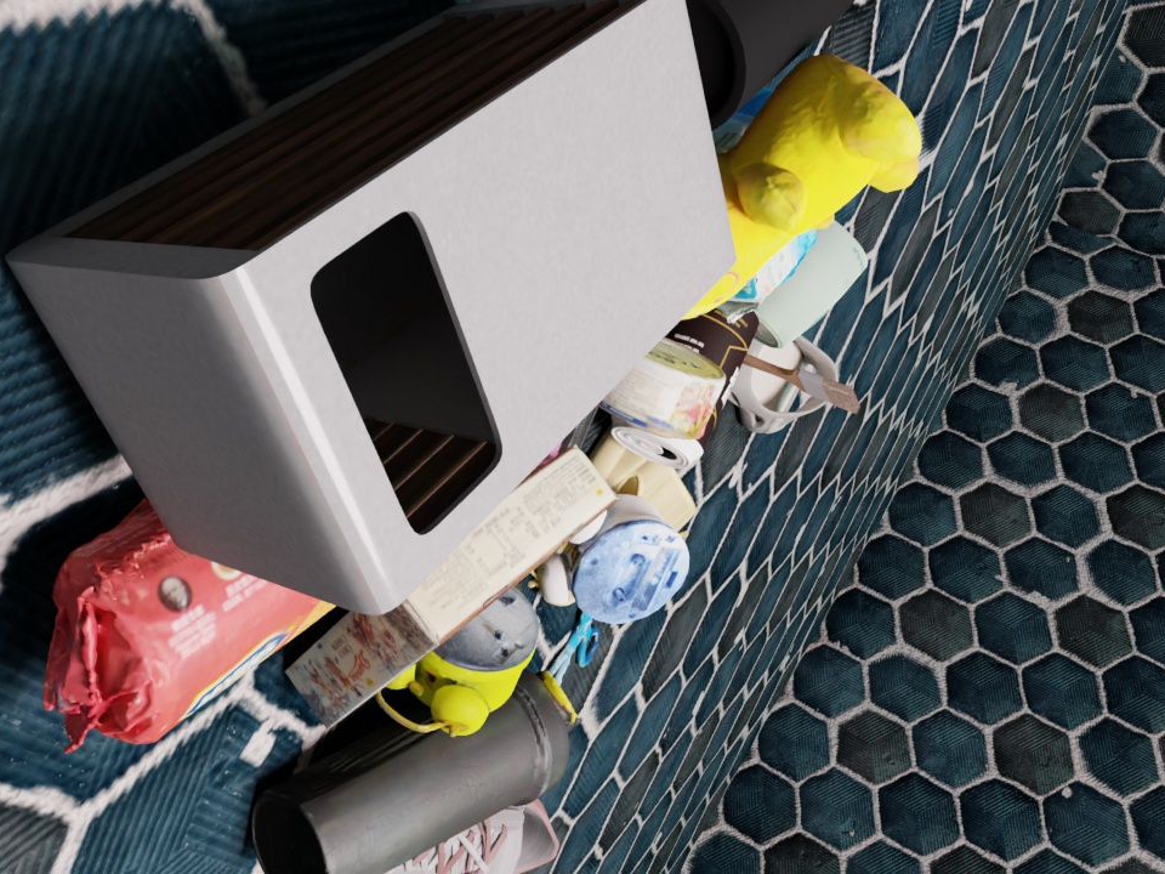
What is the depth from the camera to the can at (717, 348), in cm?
81.1
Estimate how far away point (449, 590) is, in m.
0.571
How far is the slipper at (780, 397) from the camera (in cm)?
112.1
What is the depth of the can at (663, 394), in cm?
71.1
